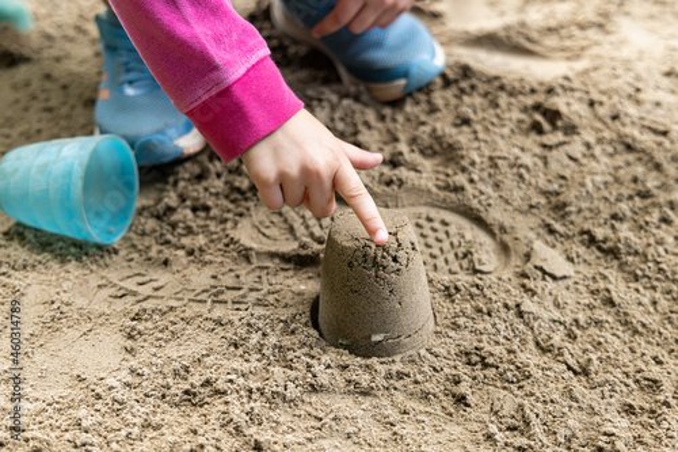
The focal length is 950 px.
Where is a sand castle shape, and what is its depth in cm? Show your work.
Position in the image: (374, 289)
Edge pixels: (351, 212), (384, 356)
Apparent size = sqrt((384 - 351)**2 + (356 - 212)**2) = 148 px
Real size ~ 9.0 cm
Distance = focal length * real size / apparent size = 950 * 9.0 / 148 = 57.8 cm
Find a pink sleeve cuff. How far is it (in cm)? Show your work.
Position in the image: (246, 110)
Edge pixels: (205, 137), (285, 83)
Apparent size = sqrt((285 - 205)**2 + (137 - 83)**2) = 97 px
Real size ~ 5.7 cm
Distance = focal length * real size / apparent size = 950 * 5.7 / 97 = 55.8 cm
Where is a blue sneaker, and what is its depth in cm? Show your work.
Position in the image: (138, 103)
Edge pixels: (96, 16), (172, 160)
Apparent size = sqrt((172 - 96)**2 + (160 - 16)**2) = 163 px
Real size ~ 12.9 cm
Distance = focal length * real size / apparent size = 950 * 12.9 / 163 = 75.2 cm
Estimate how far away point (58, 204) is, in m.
0.66
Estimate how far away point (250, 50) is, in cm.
56.0
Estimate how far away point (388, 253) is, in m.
0.57
